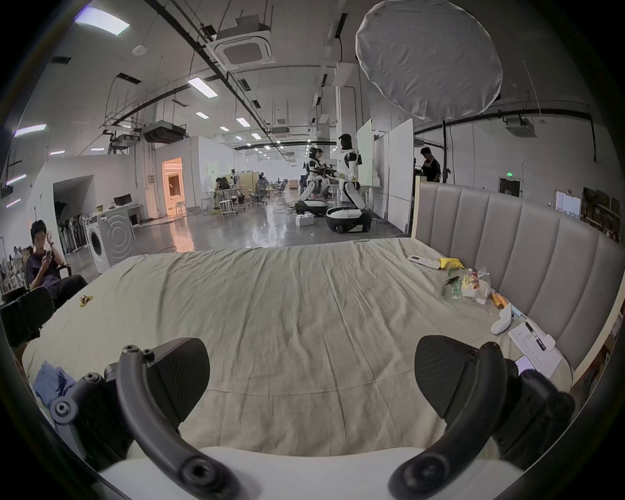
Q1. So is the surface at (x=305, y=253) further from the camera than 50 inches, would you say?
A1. no

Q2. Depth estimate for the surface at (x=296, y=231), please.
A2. 123.8 inches

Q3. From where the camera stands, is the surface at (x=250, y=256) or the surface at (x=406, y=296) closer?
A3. the surface at (x=406, y=296)

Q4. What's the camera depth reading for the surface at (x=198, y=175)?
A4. 219.6 inches

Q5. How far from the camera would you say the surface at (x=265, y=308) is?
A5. 19.5 inches

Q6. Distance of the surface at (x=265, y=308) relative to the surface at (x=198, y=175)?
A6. 280.1 inches

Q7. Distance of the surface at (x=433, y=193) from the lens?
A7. 31.5 inches

